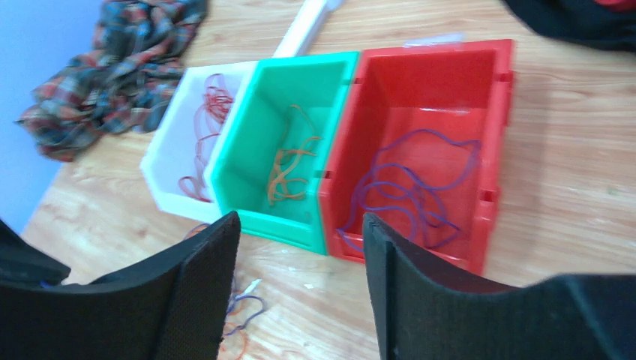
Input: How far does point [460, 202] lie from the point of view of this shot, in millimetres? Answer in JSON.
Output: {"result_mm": 275}
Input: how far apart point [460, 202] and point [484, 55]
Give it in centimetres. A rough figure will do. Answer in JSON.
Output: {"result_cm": 12}
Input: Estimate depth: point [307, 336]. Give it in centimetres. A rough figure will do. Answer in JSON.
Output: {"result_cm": 29}
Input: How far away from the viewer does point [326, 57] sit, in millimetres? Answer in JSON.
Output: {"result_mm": 306}
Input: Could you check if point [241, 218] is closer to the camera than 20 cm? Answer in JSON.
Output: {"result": false}
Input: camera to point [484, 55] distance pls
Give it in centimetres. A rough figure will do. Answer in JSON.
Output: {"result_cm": 24}
